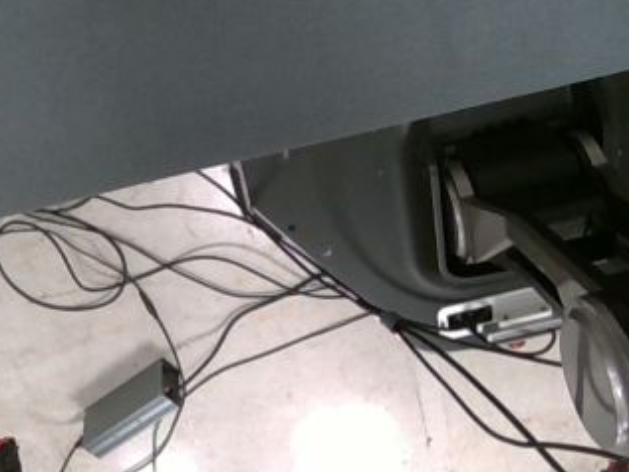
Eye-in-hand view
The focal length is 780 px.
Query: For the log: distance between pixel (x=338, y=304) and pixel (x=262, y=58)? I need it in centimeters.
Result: 132.6
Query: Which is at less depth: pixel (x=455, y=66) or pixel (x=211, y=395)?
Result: pixel (x=455, y=66)
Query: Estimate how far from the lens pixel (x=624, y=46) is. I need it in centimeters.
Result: 23.9
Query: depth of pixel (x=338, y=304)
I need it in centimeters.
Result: 153.3
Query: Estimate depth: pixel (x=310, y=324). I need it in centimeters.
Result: 155.2
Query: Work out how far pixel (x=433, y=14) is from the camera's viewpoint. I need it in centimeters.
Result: 22.3
